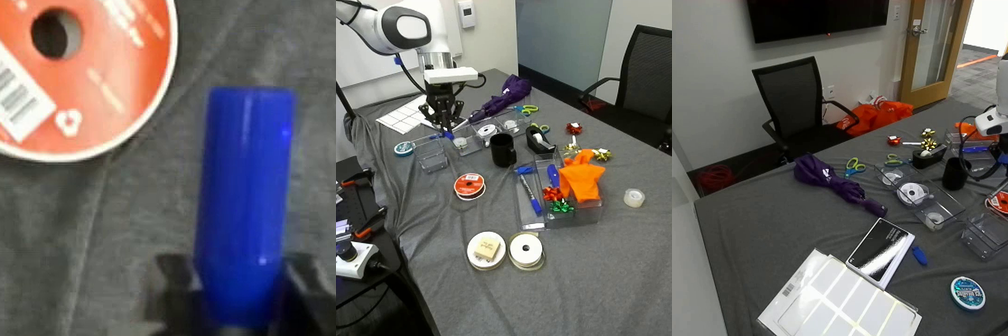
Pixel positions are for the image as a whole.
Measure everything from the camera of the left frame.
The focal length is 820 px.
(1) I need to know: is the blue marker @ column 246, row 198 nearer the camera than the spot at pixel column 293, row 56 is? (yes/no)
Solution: yes
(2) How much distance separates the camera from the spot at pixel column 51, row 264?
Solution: 34.5 cm
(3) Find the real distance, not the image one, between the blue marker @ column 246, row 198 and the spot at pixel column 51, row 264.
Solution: 19.6 cm
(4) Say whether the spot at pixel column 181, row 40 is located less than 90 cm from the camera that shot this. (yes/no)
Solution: yes
